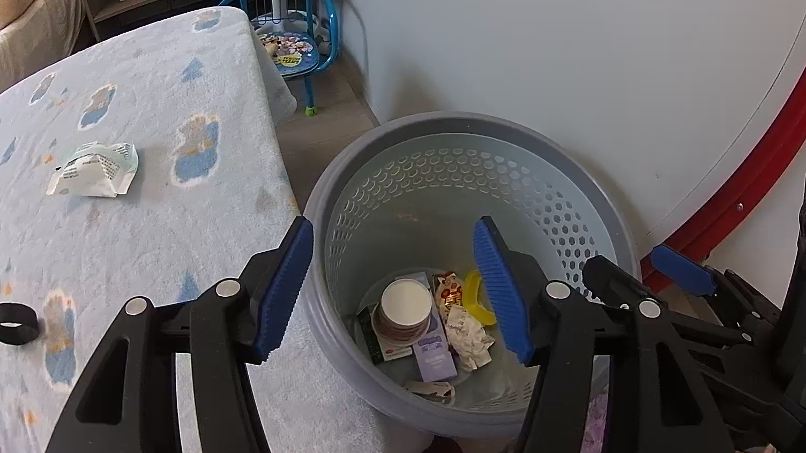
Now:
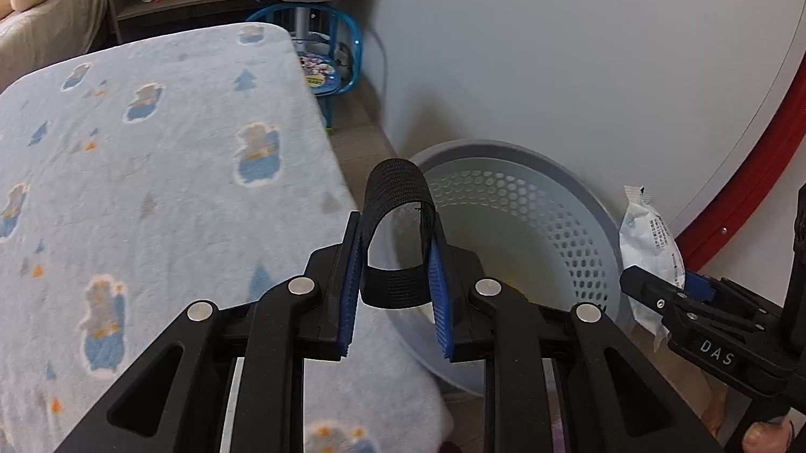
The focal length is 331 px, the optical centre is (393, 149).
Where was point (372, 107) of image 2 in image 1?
[356, 82]
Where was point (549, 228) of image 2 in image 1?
[536, 212]
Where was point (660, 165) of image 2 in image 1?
[666, 133]
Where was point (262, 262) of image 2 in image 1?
[191, 272]
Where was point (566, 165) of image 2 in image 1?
[556, 135]
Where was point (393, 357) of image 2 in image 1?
[326, 383]
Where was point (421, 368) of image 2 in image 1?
[358, 398]
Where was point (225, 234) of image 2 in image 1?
[158, 242]
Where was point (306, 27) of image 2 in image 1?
[284, 6]
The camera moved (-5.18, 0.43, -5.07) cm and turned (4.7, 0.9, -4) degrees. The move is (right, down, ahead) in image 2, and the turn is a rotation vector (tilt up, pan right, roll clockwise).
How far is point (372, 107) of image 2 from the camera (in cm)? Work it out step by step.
In image 1: (356, 82)
Lens distortion: small
Corrected for the turn = (356, 82) rotated by (-4.7, -0.9, 4) degrees = (355, 107)
Disparity in x = 355 − 372 = -17 px
Pixels from centre = 355 − 393 = -38 px
Depth = (focal length × move right − pixels from centre × move ahead) / disparity = (331 × (-5.18) − (-38) × (-5.07)) / (-17) = (-1714.58 − 192.66) / (-17) = -1907.24 / (-17) = 112.2 cm
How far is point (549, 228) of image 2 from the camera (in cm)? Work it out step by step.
In image 1: (536, 212)
Lens distortion: too large to triangulate
Depth ≈ 36.7 cm
